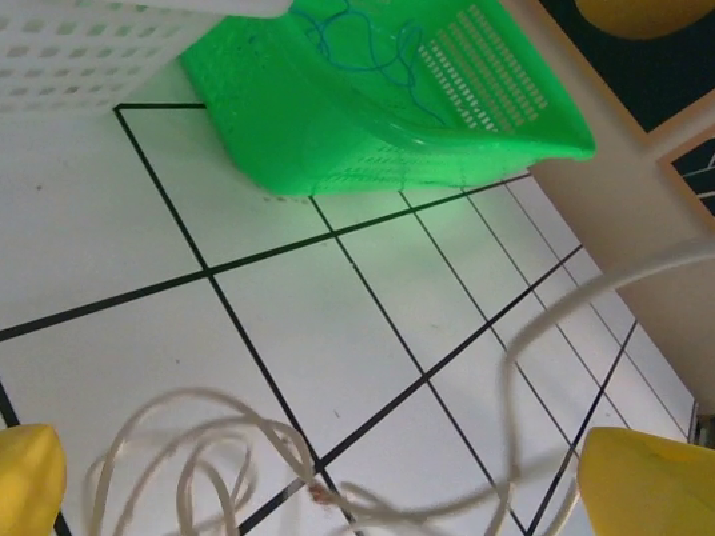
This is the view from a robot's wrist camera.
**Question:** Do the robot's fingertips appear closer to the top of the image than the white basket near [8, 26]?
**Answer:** no

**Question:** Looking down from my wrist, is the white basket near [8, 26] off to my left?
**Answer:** yes

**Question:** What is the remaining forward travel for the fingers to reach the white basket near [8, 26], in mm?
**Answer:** 96 mm

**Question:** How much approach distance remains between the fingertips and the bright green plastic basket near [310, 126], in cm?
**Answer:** 17.5 cm

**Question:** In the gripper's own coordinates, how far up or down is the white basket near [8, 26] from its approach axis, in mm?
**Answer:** up 66 mm

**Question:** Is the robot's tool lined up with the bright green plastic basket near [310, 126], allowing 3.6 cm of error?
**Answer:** yes

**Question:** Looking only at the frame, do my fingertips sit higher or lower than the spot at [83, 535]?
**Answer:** higher

